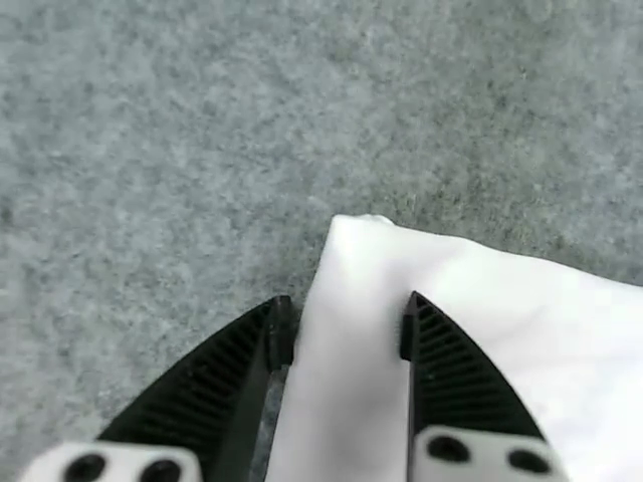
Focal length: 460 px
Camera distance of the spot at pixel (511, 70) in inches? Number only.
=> 5.2
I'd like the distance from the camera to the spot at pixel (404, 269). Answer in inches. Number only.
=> 5.1
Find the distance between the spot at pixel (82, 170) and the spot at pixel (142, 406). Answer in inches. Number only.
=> 2.4
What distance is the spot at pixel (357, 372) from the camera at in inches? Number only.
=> 5.2
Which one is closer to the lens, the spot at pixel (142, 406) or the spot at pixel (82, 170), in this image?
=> spot at pixel (142, 406)
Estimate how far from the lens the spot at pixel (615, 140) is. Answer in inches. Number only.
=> 5.5
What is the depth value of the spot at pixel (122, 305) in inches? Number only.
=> 4.7
